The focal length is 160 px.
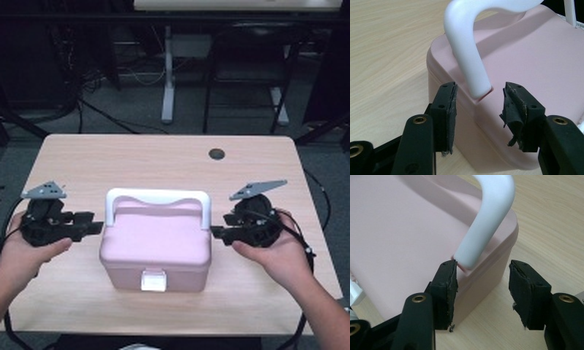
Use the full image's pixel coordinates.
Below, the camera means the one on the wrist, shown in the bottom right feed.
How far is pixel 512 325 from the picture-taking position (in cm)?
24.6

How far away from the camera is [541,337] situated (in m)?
0.234

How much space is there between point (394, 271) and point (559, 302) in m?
0.127

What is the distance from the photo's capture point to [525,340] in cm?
23.5

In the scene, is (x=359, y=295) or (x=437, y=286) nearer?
(x=437, y=286)

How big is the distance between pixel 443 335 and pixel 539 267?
20.1cm

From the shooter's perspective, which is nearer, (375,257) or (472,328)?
(375,257)

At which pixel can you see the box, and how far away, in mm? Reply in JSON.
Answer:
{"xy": [388, 241], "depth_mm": 153}

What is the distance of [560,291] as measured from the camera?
26.0 cm

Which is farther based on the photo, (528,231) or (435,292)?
(528,231)

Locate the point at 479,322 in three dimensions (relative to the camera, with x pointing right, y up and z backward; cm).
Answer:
(2.1, -9.6, -25.3)

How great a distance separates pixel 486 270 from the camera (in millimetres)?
159

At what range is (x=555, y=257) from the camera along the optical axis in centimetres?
28.7

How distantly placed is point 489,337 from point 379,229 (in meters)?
0.209

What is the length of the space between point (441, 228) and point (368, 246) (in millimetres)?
72

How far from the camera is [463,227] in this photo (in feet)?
0.502

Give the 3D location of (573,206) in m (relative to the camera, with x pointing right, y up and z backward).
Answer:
(0.229, 0.122, -0.335)

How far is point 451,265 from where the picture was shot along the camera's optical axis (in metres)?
0.093
